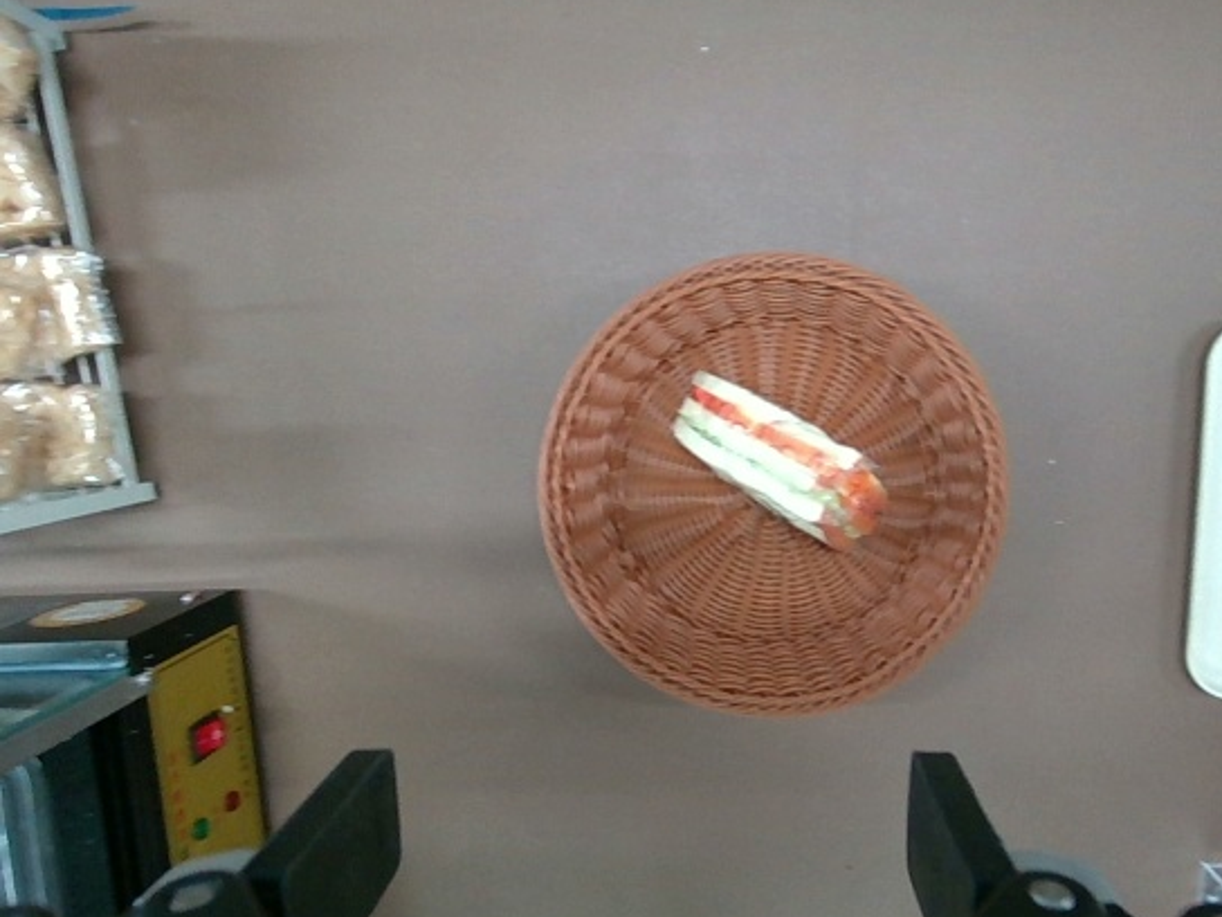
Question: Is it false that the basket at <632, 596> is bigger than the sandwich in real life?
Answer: No

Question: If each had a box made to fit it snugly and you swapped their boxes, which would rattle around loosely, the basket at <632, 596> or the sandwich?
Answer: The sandwich

